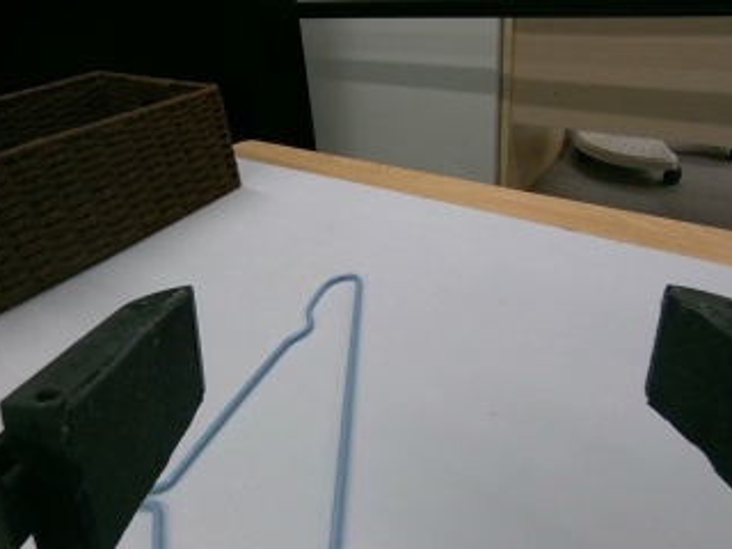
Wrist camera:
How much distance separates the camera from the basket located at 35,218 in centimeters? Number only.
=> 43.6
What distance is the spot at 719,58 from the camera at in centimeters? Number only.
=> 111.1
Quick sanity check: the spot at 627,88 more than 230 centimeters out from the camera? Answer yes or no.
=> no
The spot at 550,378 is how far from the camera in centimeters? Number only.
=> 30.4
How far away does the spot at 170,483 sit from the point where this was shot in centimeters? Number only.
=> 27.6
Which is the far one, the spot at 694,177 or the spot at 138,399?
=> spot at 694,177
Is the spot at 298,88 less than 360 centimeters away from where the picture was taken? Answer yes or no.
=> yes
